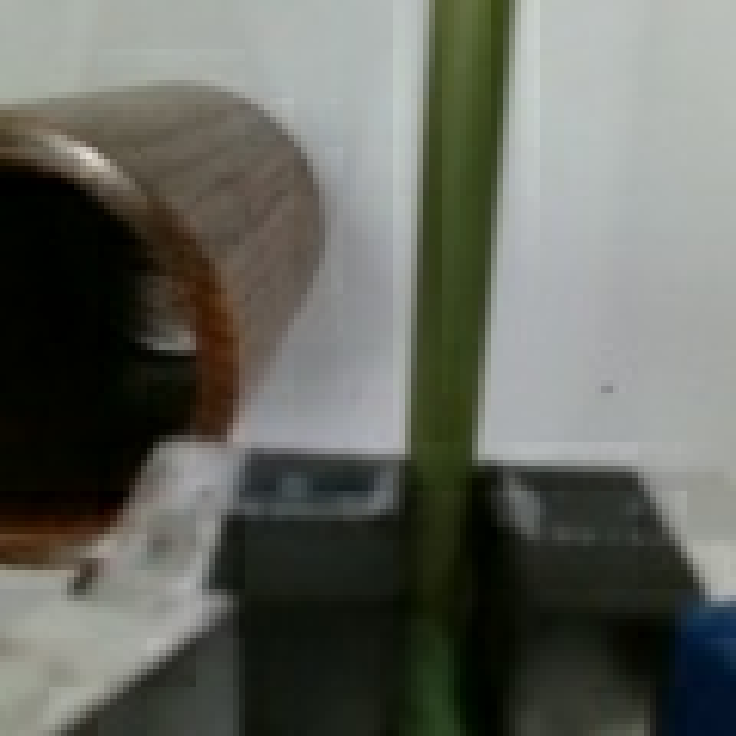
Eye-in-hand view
Which lies at the greater depth: the spot at pixel (x=156, y=291) or the spot at pixel (x=254, y=377)? the spot at pixel (x=156, y=291)
If you stretched a string from the vase located at (x=138, y=309) straight to the spot at pixel (x=144, y=426), how long would it be? 74 millimetres
Tell me how far it is between the spot at pixel (x=254, y=377) and the spot at pixel (x=346, y=33). 152 millimetres
How far away does the vase located at (x=138, y=309) sit from the point where this was shot? 307 millimetres
Could you estimate how far the spot at pixel (x=187, y=64) is from the camera? 300 millimetres
How far would I have to move to get from the spot at pixel (x=677, y=230) to the spot at pixel (x=156, y=291) in a straight line? 173 millimetres
Depth ordering question: the spot at pixel (x=677, y=230) in front of the spot at pixel (x=144, y=426) relative to the camera? True or false? false
How far back from the lens is the spot at pixel (x=174, y=39)? 298 millimetres
